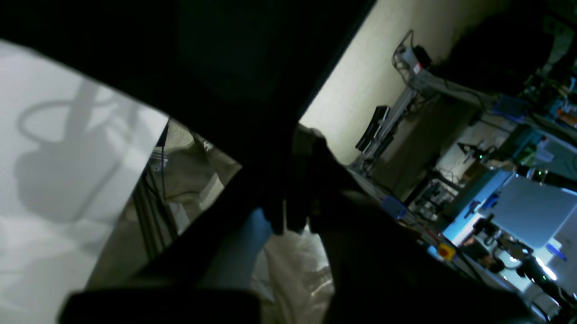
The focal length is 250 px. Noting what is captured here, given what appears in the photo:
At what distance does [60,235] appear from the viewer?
7.99 inches

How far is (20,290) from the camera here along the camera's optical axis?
0.688ft

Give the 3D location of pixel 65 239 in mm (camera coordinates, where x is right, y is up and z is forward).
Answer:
(-197, -65, 208)

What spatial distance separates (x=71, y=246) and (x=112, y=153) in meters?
0.101

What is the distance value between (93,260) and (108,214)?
2.36 inches

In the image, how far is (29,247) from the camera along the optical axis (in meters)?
0.195

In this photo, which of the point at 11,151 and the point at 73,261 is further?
the point at 73,261

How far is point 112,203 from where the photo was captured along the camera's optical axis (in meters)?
0.214

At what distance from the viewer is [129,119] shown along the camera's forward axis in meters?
0.188

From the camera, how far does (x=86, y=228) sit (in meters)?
0.214

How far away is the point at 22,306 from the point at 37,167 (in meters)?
0.156

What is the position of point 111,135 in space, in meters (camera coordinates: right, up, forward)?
(-0.140, 0.022, 0.186)

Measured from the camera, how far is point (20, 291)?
8.26 inches

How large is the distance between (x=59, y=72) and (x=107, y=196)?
0.104m

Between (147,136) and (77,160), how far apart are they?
1.97 inches

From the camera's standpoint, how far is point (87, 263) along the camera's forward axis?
23.4 centimetres

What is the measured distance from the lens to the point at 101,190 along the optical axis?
20.2 centimetres

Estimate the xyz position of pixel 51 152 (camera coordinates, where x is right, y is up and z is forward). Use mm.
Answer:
(-170, 8, 169)

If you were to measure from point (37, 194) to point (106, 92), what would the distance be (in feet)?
0.306
